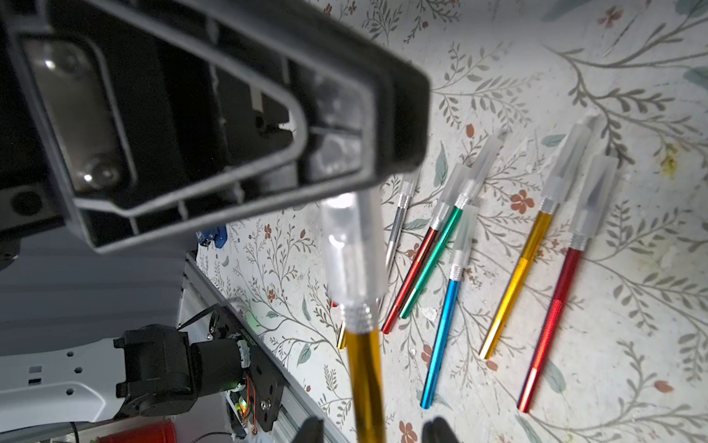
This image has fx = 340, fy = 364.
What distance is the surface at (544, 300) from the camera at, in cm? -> I'd estimate 19.3 centimetres.
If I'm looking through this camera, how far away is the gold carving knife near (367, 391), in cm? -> 8.0 centimetres from the camera.
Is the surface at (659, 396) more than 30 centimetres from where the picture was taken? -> Nope
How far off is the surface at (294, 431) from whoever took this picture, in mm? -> Around 378 millimetres.
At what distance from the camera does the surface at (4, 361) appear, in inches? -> It's about 12.5 inches away.
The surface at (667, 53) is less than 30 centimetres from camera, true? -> Yep
